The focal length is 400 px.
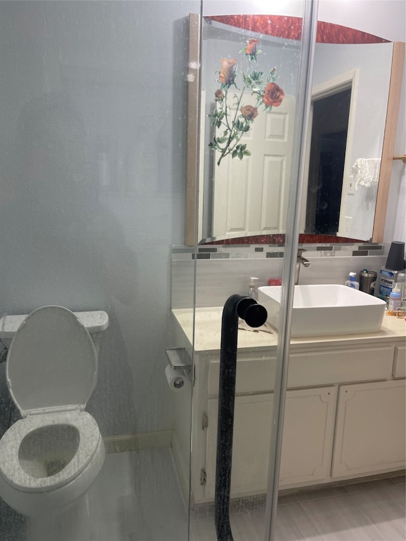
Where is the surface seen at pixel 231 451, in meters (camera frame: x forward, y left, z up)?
(0.88, -0.06, -0.40)

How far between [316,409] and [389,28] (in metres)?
1.78

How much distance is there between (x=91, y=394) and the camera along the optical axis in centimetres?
102

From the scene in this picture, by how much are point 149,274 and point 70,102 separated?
1.43 ft

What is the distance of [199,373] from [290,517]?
1.13 m

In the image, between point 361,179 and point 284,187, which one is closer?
point 284,187

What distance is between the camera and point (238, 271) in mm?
1040

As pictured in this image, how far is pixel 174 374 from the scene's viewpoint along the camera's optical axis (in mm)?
999

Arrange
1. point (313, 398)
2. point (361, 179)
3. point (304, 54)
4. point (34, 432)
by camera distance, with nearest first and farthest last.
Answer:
1. point (304, 54)
2. point (34, 432)
3. point (313, 398)
4. point (361, 179)

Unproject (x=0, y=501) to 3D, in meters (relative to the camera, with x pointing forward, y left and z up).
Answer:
(0.94, 0.47, -0.54)

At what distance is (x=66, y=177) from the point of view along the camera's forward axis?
0.92 meters

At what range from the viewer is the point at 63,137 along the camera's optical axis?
90 cm

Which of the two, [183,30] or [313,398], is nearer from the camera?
[183,30]

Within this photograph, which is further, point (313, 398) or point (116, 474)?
point (313, 398)

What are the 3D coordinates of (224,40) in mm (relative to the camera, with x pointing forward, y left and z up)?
(867, -47, 493)

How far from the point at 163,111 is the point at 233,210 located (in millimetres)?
281

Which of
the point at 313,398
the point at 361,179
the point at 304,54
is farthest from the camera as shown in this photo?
the point at 361,179

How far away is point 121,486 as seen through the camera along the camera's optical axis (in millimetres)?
1002

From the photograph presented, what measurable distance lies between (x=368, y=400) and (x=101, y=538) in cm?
119

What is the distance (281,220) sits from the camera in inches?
33.7

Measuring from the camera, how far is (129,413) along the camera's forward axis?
40.3 inches

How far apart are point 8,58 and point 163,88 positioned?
0.33 meters

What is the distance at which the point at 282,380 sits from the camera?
3.01 ft
